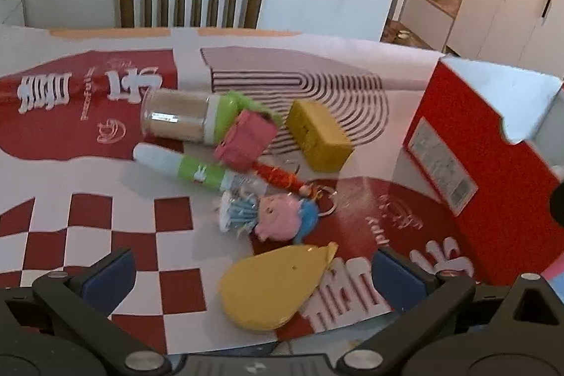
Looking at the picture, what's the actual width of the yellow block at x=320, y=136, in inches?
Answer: Around 1.6 in across.
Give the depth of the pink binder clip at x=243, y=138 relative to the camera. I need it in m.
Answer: Close to 0.301 m.
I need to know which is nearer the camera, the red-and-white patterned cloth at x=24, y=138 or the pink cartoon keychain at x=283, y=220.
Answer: Going with the pink cartoon keychain.
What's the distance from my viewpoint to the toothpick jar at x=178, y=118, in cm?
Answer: Depth: 31.1 cm.
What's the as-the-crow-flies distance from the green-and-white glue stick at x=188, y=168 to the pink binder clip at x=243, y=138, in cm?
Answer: About 5.1 cm.
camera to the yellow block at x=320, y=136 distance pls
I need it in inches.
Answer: The depth is 12.3 in.
